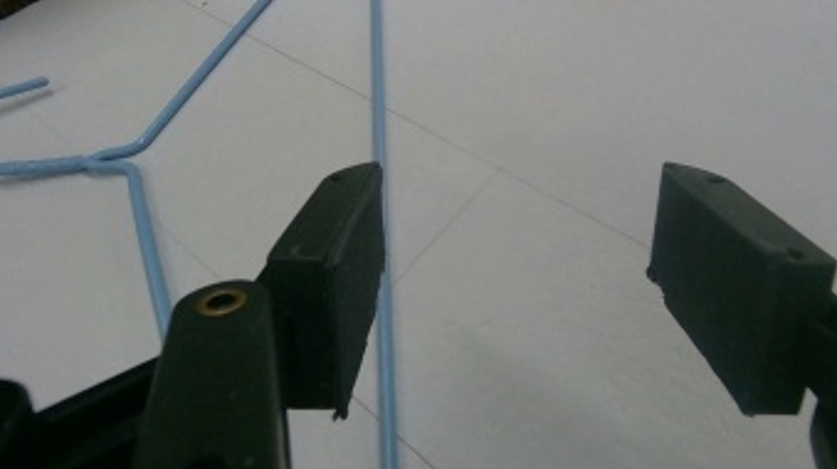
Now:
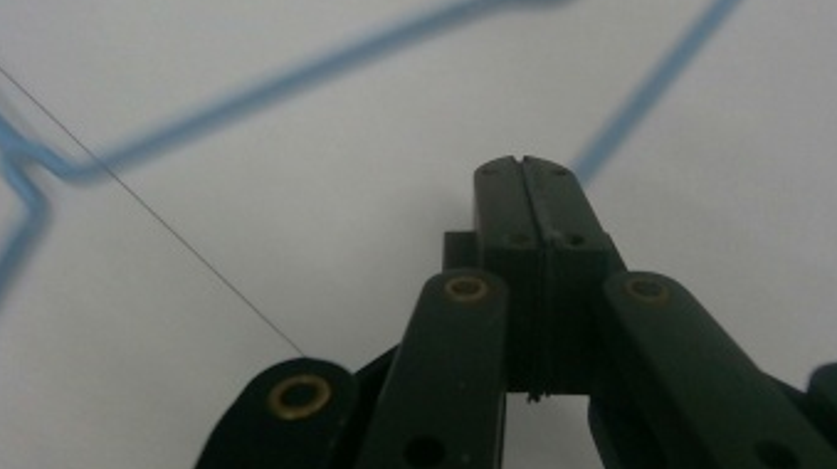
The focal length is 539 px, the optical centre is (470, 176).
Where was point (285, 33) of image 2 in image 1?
[401, 4]
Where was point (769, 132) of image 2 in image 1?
[680, 28]
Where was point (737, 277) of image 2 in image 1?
[670, 86]
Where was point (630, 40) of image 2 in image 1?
out of view
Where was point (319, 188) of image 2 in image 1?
[427, 65]
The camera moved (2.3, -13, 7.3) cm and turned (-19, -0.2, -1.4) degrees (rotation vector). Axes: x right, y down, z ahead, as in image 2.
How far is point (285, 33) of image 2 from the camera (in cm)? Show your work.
Same point in image 1: (401, 4)
Lens distortion: small
Without the rotation = (401, 4) rotated by (19, 0.2, 1.4) degrees = (398, -228)
Shift in y = -228 − 33 = -261 px
Pixels from centre = -228 − 176 = -404 px
Depth = (focal length × move down − pixels from centre × move ahead) / shift = (539 × (-13) − (-404) × 7.3) / (-261) = (-7007 − (-2949.2)) / (-261) = -4057.8 / (-261) = 15.5 cm
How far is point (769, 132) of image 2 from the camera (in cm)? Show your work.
Same point in image 1: (680, 28)
Lens distortion: small
Without the rotation = (680, 28) rotated by (19, 0.2, 1.4) degrees = (724, -186)
Shift in y = -186 − 132 = -318 px
Pixels from centre = -186 − 176 = -362 px
Depth = (focal length × move down − pixels from centre × move ahead) / shift = (539 × (-13) − (-362) × 7.3) / (-318) = (-7007 − (-2642.6)) / (-318) = -4364.4 / (-318) = 13.7 cm
